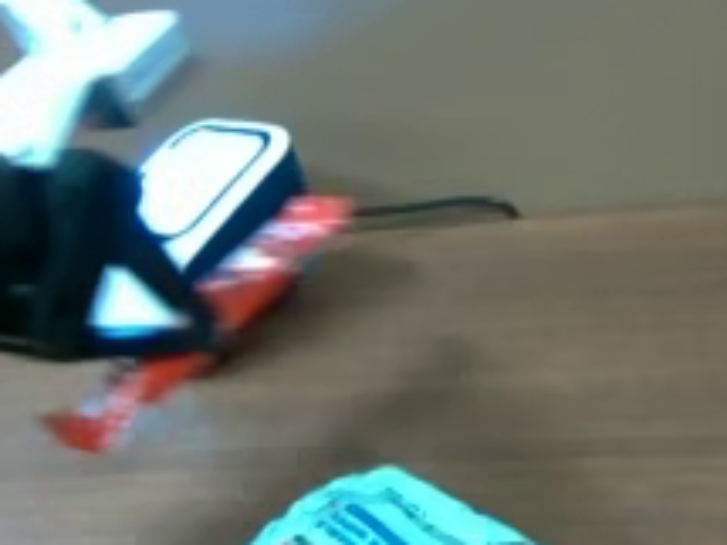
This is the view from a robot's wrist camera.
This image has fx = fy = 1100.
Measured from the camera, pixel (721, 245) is 21.7 in away.
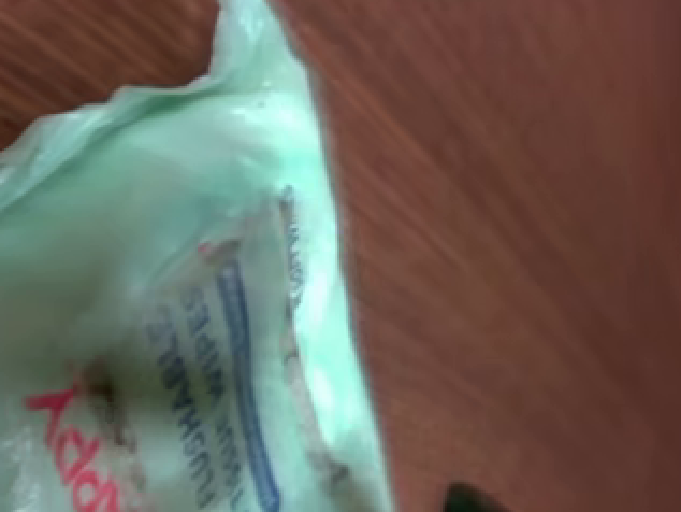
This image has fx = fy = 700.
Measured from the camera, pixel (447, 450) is 8.1 in away.
